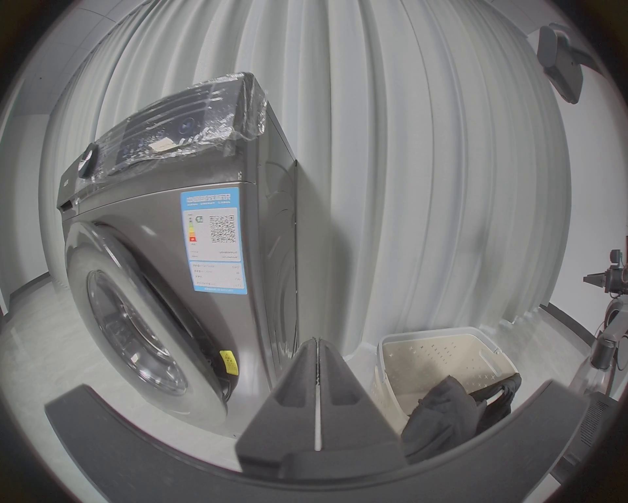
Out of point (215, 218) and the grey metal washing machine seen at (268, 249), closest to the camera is point (215, 218).
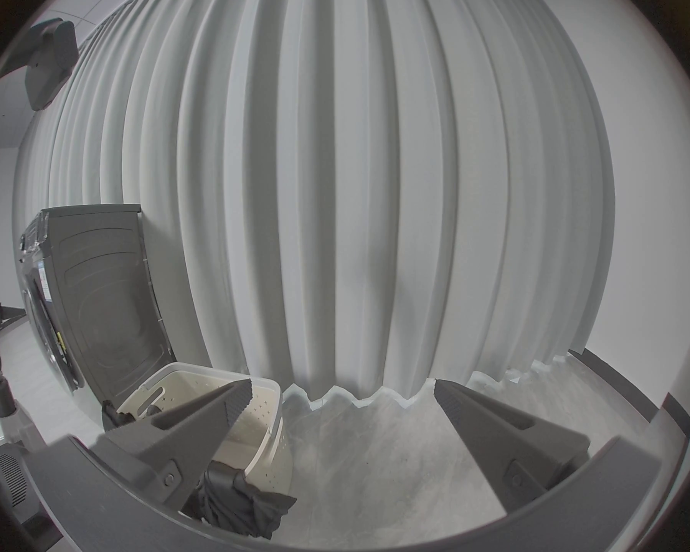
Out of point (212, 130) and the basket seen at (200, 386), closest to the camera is the basket seen at (200, 386).
